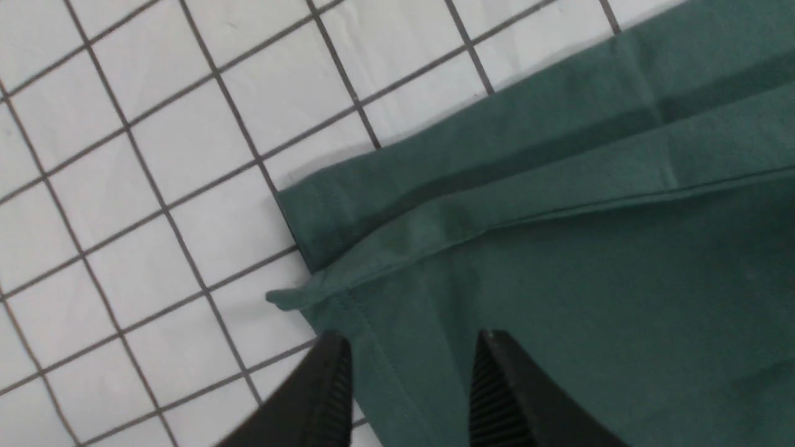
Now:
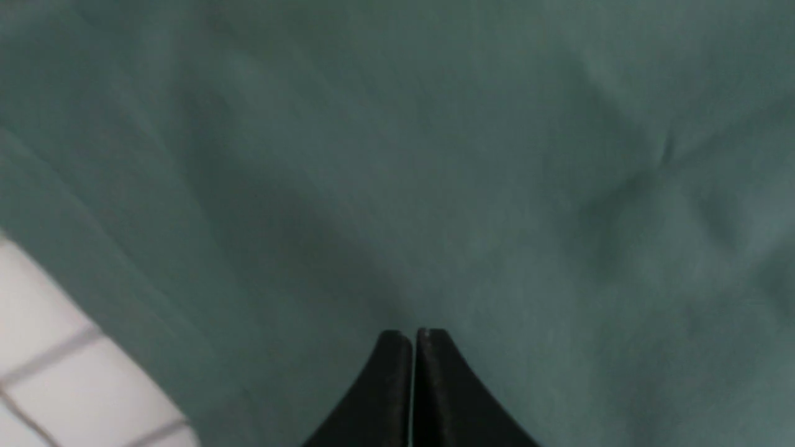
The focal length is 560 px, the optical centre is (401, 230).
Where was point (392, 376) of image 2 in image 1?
on the gripper
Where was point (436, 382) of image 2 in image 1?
on the gripper
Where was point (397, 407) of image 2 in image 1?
on the gripper
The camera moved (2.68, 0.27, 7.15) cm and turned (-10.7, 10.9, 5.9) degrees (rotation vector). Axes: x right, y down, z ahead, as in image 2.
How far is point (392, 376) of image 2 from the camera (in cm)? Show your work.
Same point in image 1: it moves with the camera, so can't triangulate
Depth by eye ≈ 9.3 cm
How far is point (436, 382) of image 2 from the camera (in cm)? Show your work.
Same point in image 1: it moves with the camera, so can't triangulate
Depth by eye ≈ 9.2 cm
